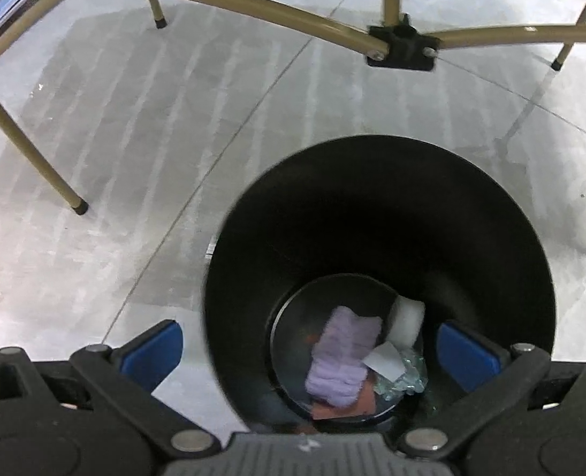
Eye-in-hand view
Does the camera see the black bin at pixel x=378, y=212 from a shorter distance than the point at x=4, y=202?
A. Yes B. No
A
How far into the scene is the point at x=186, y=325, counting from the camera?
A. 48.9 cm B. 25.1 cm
A
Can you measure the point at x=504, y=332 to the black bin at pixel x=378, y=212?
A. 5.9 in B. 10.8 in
A
